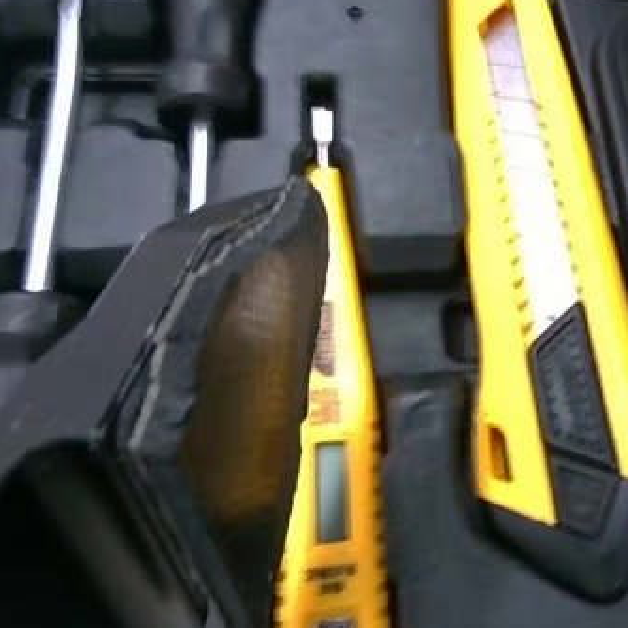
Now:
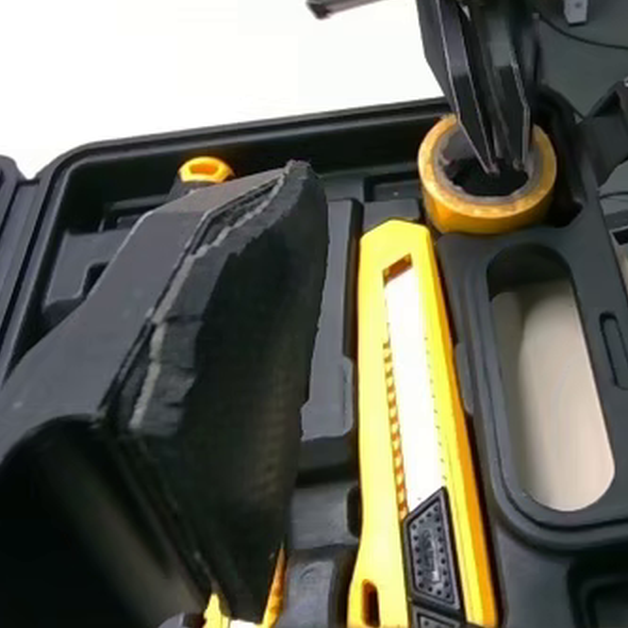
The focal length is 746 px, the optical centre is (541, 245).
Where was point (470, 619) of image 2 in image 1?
[626, 472]
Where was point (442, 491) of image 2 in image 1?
[578, 310]
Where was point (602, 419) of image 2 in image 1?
out of view
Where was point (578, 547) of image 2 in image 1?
out of view
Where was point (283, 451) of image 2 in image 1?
on the gripper
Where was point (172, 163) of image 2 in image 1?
out of view
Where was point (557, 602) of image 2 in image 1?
out of view
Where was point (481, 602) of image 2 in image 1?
out of view
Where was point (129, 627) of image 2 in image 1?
on the gripper
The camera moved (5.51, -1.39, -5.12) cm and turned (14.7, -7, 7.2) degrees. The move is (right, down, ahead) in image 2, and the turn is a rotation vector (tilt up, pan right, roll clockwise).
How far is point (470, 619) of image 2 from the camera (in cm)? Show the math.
Match in image 1: (626, 472)
Lens distortion: small
With the camera's turn undone = (626, 472) rotated by (-14.7, 7, -7.2) degrees = (783, 692)
Shift in x = 783 − 470 = 313 px
Pixels from centre = 783 − 541 = 242 px
Depth = (focal length × move right − pixels from centre × move ahead) ÷ shift = (746 × 5.51 − 242 × (-5.12)) ÷ 313 = (4110.46 − (-1239.04)) ÷ 313 = 5349.5 ÷ 313 = 17.1 cm
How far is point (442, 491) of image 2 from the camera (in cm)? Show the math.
Match in image 1: (578, 310)
Lens distortion: small
With the camera's turn undone = (578, 310) rotated by (-14.7, 7, -7.2) degrees = (697, 502)
Shift in x = 697 − 442 = 255 px
Pixels from centre = 697 − 541 = 156 px
Depth = (focal length × move right − pixels from centre × move ahead) ÷ shift = (746 × 5.51 − 156 × (-5.12)) ÷ 255 = (4110.46 − (-798.72)) ÷ 255 = 4909.18 ÷ 255 = 19.3 cm
